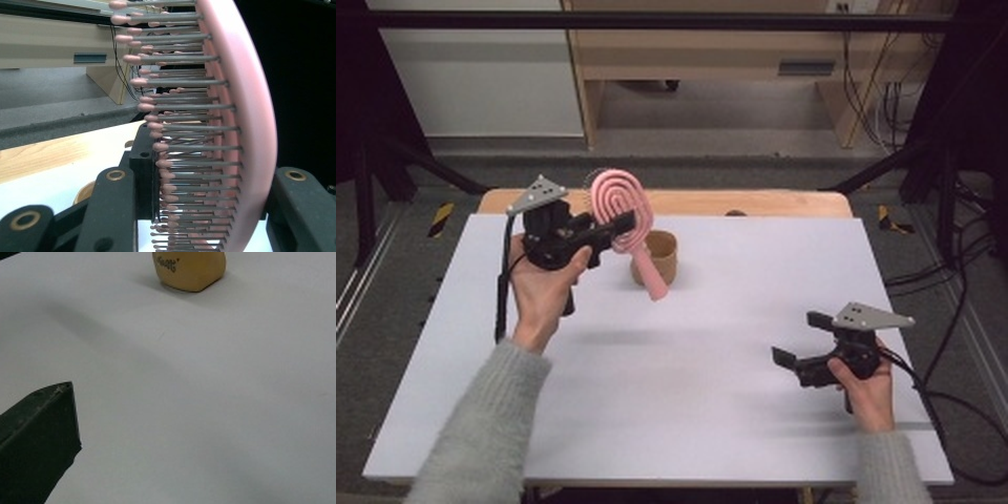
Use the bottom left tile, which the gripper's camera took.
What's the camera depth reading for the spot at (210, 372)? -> 22.2 centimetres
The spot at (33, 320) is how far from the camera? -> 34.5 centimetres
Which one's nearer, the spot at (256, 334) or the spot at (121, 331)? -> the spot at (256, 334)
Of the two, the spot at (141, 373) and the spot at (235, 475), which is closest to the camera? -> the spot at (235, 475)
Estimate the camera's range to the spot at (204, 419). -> 19.2 centimetres
